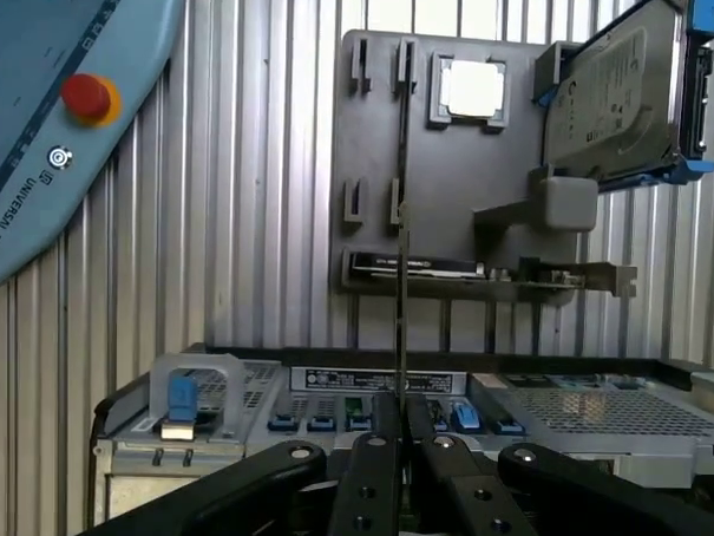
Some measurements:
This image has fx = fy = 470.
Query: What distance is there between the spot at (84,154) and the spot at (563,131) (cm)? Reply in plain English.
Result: Straight-line distance, the spot at (84,154) to the spot at (563,131): 36.0 cm.
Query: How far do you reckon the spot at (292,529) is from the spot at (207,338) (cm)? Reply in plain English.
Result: Taking depth into account, the spot at (292,529) and the spot at (207,338) are 30.6 cm apart.
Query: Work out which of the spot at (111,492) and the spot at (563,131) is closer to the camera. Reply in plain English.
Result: The spot at (111,492) and the spot at (563,131) differ in depth, and the closer of them is the spot at (111,492).
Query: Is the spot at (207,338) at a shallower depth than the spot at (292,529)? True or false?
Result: False.
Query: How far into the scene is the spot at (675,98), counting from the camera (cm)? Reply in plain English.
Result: The distance between the lens and the spot at (675,98) is 24.3 cm.
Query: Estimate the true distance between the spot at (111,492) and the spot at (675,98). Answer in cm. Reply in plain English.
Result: The spot at (675,98) lies at a distance from the spot at (111,492) of about 34.9 cm.
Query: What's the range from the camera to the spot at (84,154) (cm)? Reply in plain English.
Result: From the lens, the spot at (84,154) is about 34.3 cm away.
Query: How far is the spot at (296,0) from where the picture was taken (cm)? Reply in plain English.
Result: From the viewpoint of this photo, the spot at (296,0) is 38.5 cm away.
